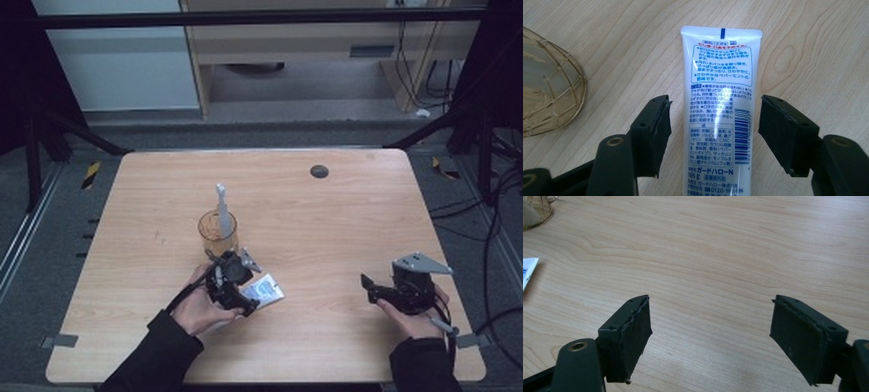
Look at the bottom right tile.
Now determine: the surface at <692, 261> or the surface at <610, 313>, which is farther from the camera?
A: the surface at <692, 261>
B: the surface at <610, 313>
-> A
How far is the surface at <617, 222> from me, looking through this camera?
A: 16.2 cm
B: 6.7 cm
C: 10.4 cm
D: 25.2 cm
-> D
Say whether the surface at <604, 209> is located less than 40 cm from the camera that shot this.
A: No
B: Yes
-> B
